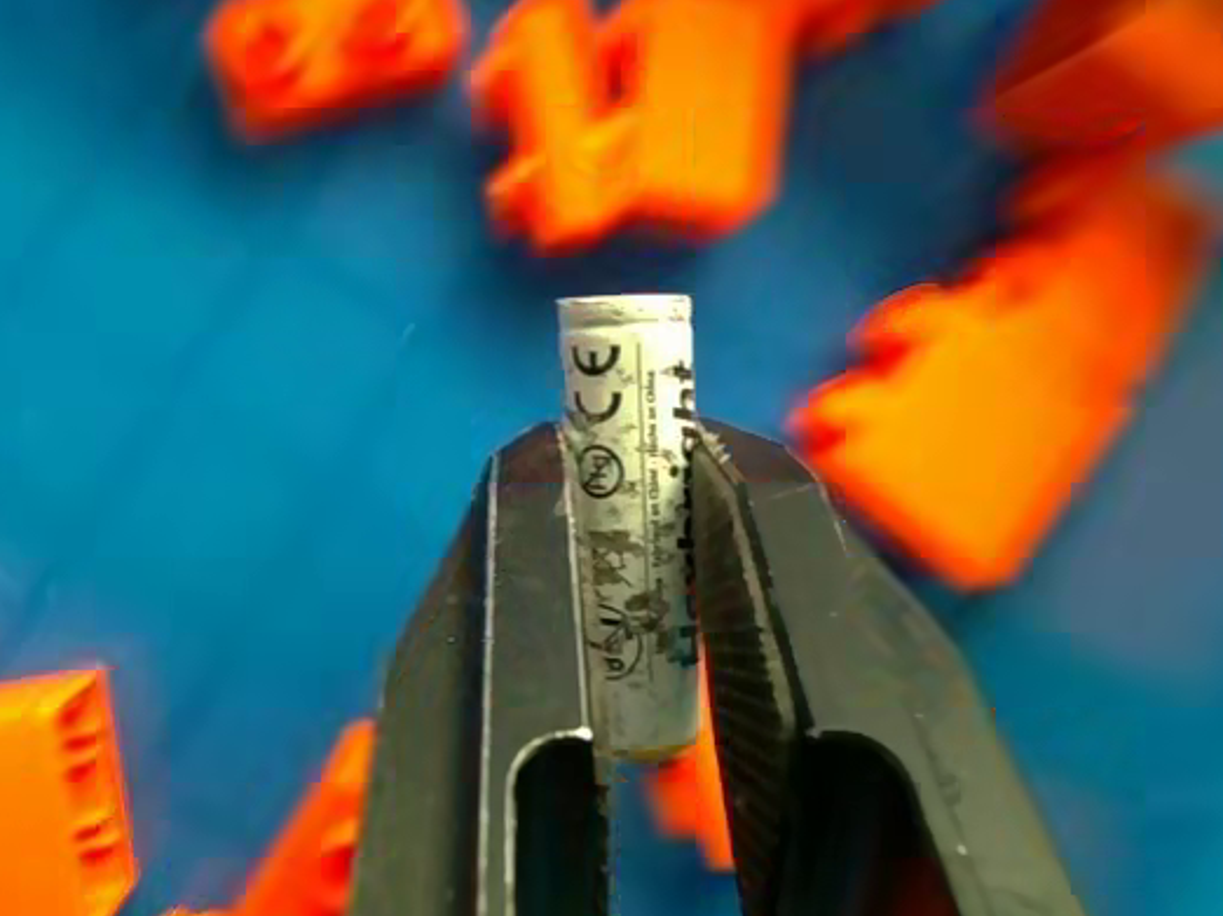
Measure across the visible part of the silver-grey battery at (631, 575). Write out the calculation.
Real span ~ 4.7 cm
Edge pixels: (626, 295), (635, 757)
Apparent span = sqrt((635 - 626)**2 + (757 - 295)**2) = 462 px
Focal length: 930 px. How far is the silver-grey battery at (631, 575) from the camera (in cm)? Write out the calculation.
Depth = focal length * real span / apparent span = 930 * 4.7 / 462 = 9.5 cm
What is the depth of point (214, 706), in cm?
13.9
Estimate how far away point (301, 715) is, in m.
0.140
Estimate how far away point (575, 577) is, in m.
0.069
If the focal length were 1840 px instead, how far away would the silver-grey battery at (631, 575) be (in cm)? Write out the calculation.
Depth = focal length * real span / apparent span = 1840 * 4.7 / 462 = 18.7 cm
